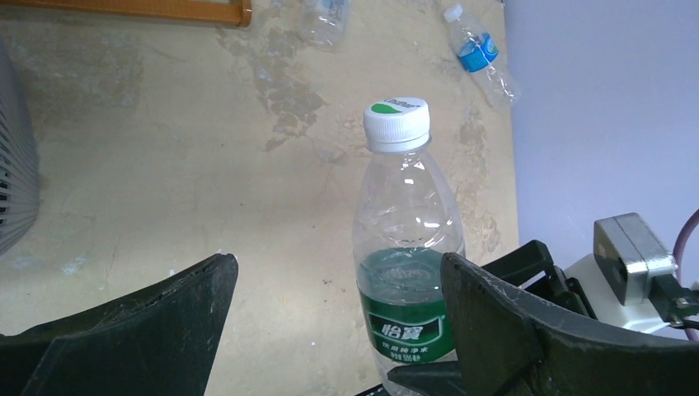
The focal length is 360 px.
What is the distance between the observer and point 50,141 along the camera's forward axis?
0.34 metres

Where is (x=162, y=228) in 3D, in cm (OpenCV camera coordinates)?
(-21.0, 3.0, 38.7)

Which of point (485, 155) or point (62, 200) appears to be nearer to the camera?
point (62, 200)

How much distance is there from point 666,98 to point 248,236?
716 millimetres

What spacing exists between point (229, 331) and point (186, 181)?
0.605ft

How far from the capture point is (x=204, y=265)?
0.402 feet

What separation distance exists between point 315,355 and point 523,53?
759mm

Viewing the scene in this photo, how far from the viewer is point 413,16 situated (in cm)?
61.6

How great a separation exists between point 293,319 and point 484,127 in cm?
52.9

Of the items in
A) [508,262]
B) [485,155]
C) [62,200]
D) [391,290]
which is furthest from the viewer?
[485,155]

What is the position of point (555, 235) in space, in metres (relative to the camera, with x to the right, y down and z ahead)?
(0.435, 0.073, 0.761)

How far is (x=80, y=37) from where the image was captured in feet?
1.15

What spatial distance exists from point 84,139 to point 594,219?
0.83 m

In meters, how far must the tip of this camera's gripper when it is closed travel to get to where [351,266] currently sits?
0.39

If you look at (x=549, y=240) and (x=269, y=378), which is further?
(x=549, y=240)

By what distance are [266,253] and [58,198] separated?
0.22 meters

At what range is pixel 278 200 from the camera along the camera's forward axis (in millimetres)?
466

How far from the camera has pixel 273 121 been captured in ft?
1.52

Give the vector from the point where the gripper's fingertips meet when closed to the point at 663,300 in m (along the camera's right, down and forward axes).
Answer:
(0.172, 0.029, 0.039)

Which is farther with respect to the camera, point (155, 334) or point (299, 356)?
point (299, 356)

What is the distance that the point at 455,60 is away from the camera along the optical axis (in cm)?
67.7

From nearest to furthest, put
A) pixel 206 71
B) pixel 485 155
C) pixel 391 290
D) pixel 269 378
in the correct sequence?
1. pixel 391 290
2. pixel 206 71
3. pixel 269 378
4. pixel 485 155

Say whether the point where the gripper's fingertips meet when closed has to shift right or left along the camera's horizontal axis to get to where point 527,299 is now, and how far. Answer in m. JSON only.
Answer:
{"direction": "right", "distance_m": 0.053}

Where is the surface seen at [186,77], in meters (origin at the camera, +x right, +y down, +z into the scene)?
(-0.193, -0.142, 0.405)

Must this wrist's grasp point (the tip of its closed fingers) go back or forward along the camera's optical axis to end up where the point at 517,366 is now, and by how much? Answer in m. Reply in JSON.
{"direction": "back", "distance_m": 0.068}

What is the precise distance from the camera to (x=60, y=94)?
34.0 centimetres

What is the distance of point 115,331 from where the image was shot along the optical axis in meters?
0.07
